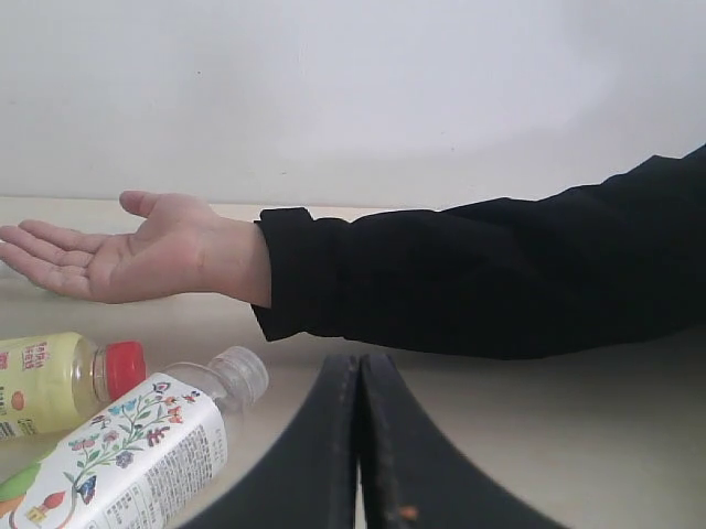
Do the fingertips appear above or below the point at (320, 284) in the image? Below
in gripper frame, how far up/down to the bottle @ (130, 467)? Down 11.0cm
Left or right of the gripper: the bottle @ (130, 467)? Left
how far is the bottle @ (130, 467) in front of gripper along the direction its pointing ~10.0cm
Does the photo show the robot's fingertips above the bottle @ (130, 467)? Yes
